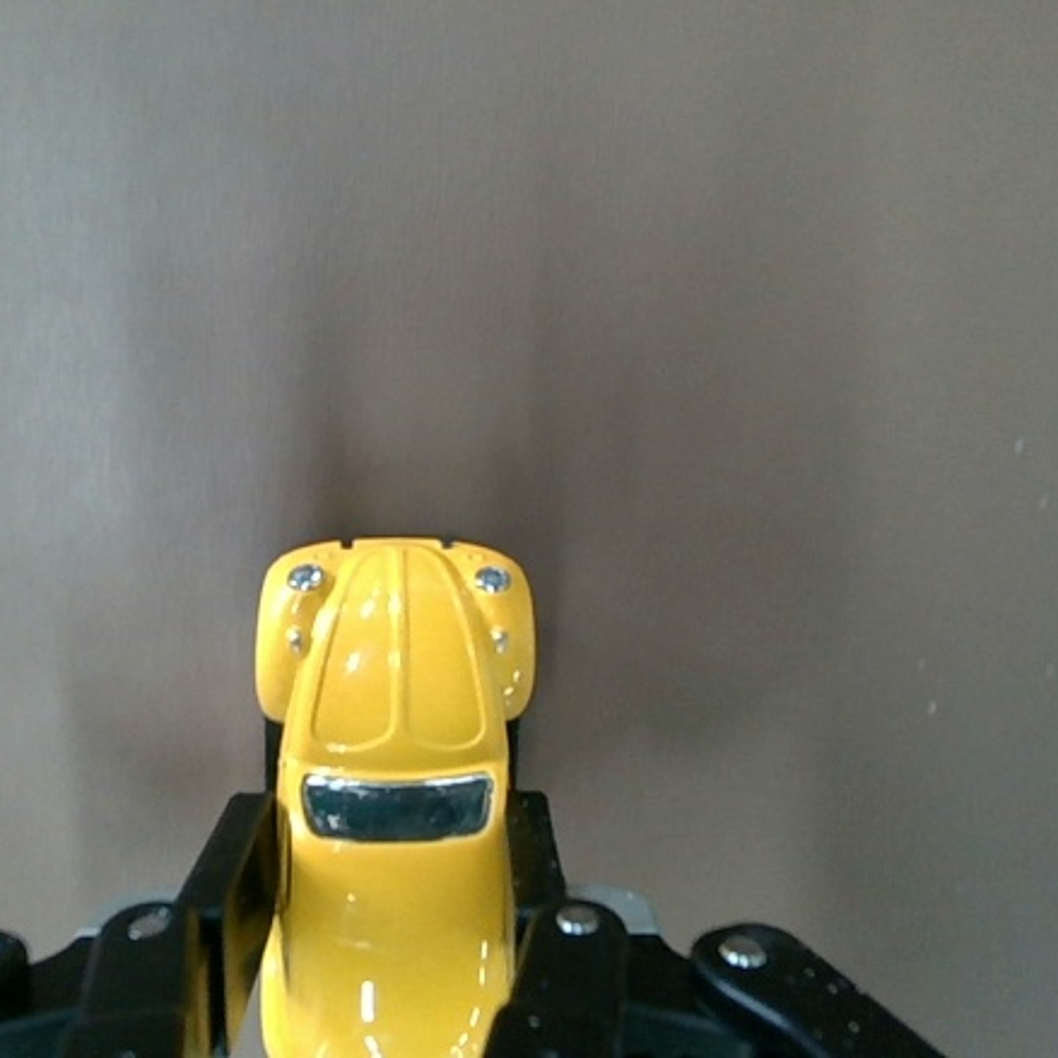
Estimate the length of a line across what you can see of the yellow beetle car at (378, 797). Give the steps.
Physical span ≈ 3.5 cm
Endpoints: (278, 797), (504, 797)
Span in pixels = 504 - 278 = 226 px
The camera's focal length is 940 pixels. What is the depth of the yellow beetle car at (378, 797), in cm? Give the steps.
Depth = focal length * physical span / span in pixels = 940 * 3.5 / 226 = 14.6 cm
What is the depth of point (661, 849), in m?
0.186
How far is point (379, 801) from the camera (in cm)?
14.1
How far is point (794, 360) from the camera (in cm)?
17.6
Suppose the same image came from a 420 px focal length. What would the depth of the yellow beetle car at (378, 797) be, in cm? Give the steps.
Depth = focal length * physical span / span in pixels = 420 * 3.5 / 226 = 6.5 cm
